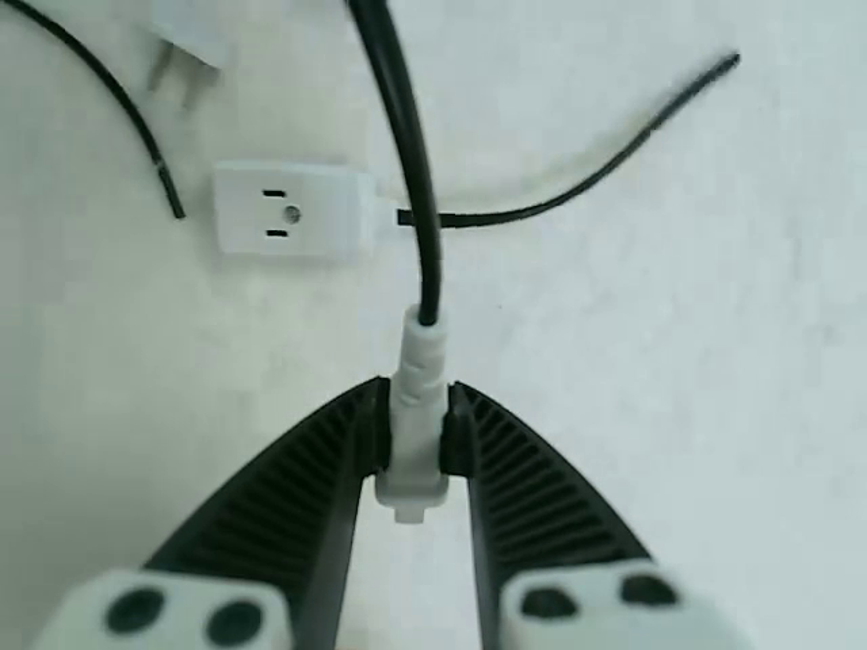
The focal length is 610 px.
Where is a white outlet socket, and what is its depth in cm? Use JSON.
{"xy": [278, 209], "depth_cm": 18.8}
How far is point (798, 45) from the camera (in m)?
0.205
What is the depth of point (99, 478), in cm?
21.9
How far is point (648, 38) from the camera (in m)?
0.203
